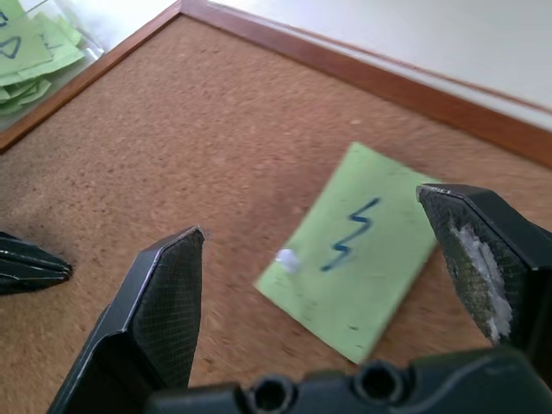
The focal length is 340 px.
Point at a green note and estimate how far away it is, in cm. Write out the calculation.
Pixel: (363, 243)
Edges: (309, 212), (411, 283)
Apparent span = sqrt((411 - 309)^2 + (283 - 212)^2) = 124 px
True span ≈ 5.4 cm
Depth = focal length * true span / apparent span = 340 * 5.4 / 124 = 14.8 cm
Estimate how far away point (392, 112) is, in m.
0.184
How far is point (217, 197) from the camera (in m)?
0.177
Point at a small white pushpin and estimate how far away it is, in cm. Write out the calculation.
Pixel: (286, 258)
Edges: (279, 250), (298, 271)
Apparent span = sqrt((298 - 279)^2 + (271 - 250)^2) = 28 px
True span ≈ 1.2 cm
Depth = focal length * true span / apparent span = 340 * 1.2 / 28 = 14.6 cm
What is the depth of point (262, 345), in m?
0.136
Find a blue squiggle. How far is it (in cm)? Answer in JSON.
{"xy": [340, 246], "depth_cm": 15.1}
